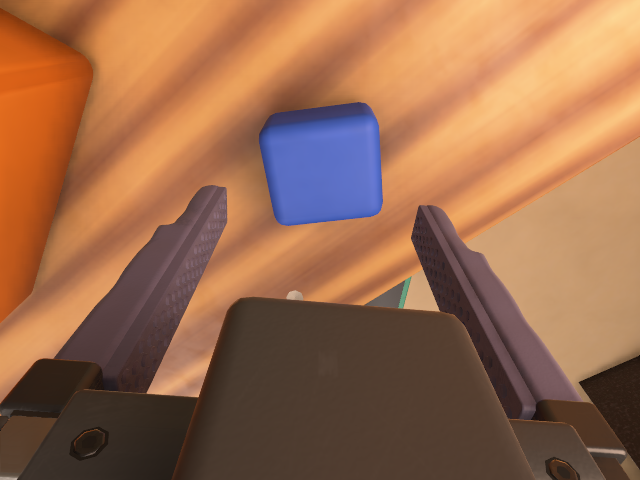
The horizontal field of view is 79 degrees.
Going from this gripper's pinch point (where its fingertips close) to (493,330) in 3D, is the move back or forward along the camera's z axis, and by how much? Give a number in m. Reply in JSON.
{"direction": "back", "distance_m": 0.069}

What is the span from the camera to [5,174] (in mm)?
189

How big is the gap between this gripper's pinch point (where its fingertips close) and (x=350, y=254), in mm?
125

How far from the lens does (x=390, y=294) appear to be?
93.0 cm

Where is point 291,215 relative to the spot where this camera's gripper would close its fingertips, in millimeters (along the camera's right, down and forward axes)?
(-17, -3, 55)

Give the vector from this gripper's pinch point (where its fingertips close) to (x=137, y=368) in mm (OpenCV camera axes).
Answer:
(-40, 39, -84)

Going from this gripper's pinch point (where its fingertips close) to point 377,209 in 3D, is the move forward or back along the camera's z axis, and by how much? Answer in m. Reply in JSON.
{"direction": "forward", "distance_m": 0.054}

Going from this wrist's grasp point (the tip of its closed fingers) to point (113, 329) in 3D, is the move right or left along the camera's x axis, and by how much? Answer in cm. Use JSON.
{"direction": "left", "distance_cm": 4.6}

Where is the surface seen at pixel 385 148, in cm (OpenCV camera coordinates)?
(4.2, -5.9, 24.9)

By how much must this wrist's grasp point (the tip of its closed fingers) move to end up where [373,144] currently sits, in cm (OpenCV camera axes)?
(2.7, -3.8, 3.5)

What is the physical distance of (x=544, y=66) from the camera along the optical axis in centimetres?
22.5

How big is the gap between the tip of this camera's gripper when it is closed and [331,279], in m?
0.139

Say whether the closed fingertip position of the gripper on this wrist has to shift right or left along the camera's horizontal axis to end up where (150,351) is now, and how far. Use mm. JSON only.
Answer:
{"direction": "left", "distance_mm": 41}

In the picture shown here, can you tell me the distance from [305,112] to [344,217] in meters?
0.064

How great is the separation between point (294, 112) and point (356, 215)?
7.0 centimetres

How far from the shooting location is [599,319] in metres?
1.280

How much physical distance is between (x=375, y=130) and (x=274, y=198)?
0.066 meters

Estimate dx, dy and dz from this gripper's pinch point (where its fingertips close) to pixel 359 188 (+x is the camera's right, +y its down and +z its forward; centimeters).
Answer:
(2.1, -1.7, 4.7)

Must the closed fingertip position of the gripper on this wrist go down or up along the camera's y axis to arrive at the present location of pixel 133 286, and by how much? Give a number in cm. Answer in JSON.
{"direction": "down", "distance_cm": 2.3}

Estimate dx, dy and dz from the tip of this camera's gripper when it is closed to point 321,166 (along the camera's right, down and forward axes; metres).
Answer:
(0.000, -0.028, 0.040)
